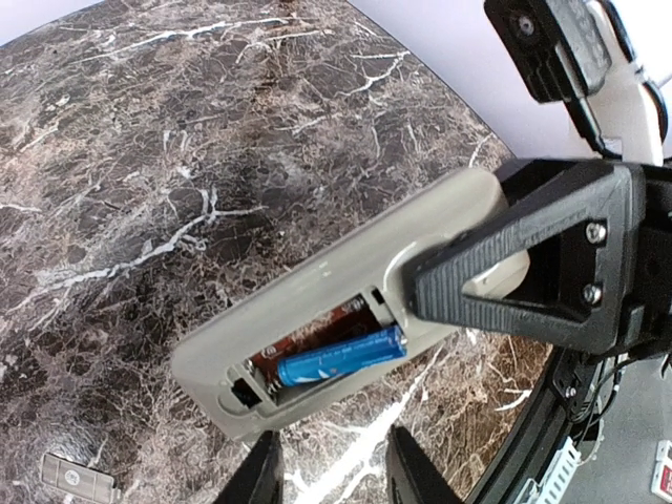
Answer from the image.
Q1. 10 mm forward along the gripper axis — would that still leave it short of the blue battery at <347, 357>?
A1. yes

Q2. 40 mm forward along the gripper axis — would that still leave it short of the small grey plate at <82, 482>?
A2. no

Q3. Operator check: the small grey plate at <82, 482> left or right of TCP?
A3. left

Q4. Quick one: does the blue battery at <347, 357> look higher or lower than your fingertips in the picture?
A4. higher

